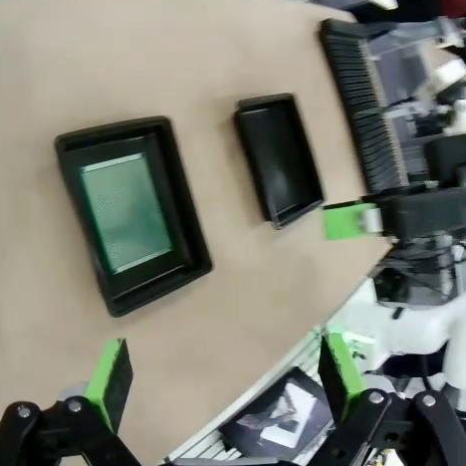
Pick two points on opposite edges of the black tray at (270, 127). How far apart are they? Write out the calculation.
Actual size ≈ 18.7 cm
Opposite edges: (261, 97), (297, 217)
Size in pixels = sqrt((297 - 261)^2 + (217 - 97)^2) = 125 px
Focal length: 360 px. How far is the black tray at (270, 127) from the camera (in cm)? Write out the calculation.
Depth = focal length * actual size / size in pixels = 360 * 18.7 / 125 = 53.9 cm
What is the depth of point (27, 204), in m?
0.316
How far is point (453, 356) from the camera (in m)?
0.670
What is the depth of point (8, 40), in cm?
29.5
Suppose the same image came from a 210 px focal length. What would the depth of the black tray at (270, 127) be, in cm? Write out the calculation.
Depth = focal length * actual size / size in pixels = 210 * 18.7 / 125 = 31.4 cm
